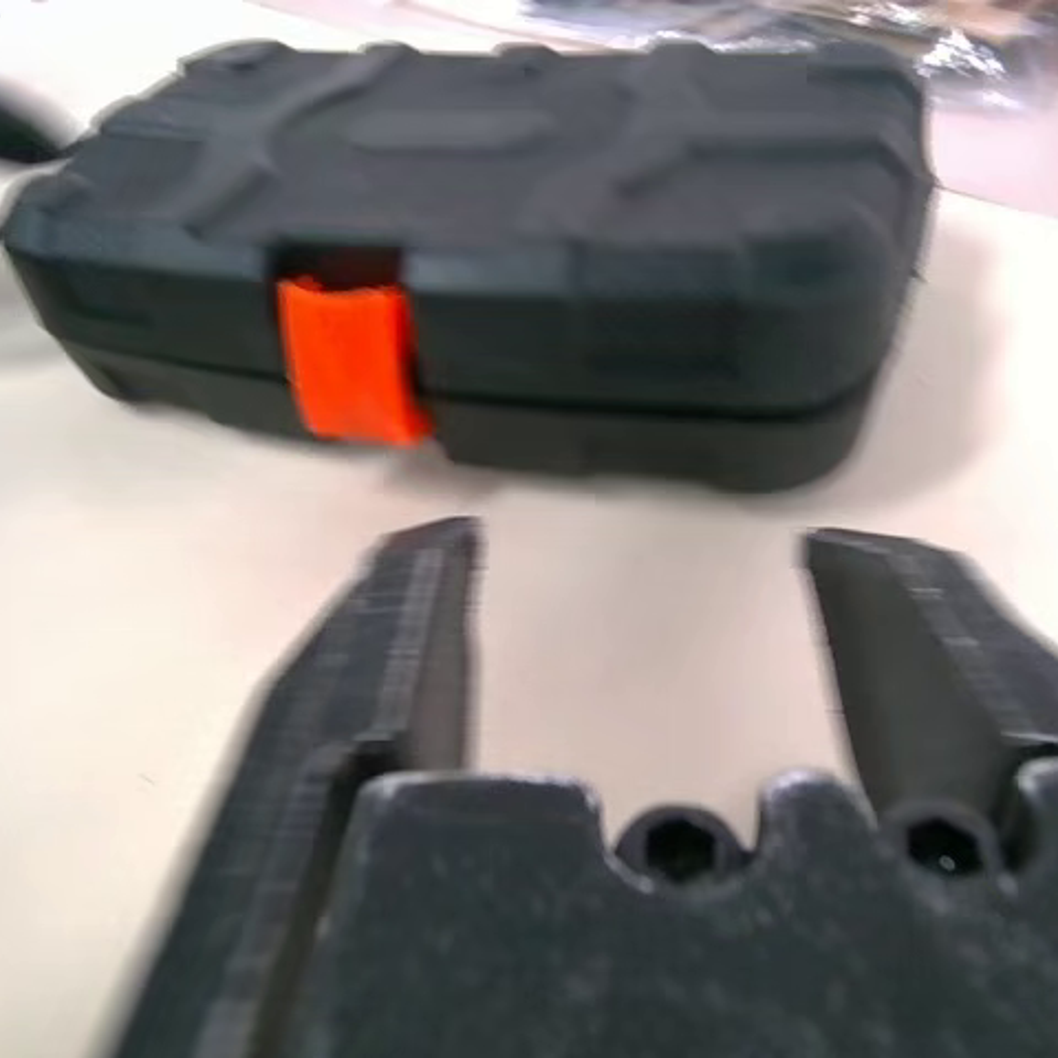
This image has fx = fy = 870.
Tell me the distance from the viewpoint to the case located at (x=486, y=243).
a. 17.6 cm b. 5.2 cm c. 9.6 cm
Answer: a
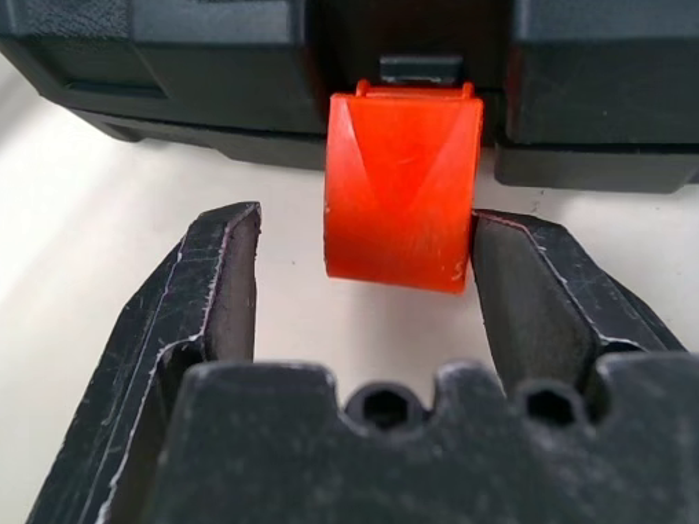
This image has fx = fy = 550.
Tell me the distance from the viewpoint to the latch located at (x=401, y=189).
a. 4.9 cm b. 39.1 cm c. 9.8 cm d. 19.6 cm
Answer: c
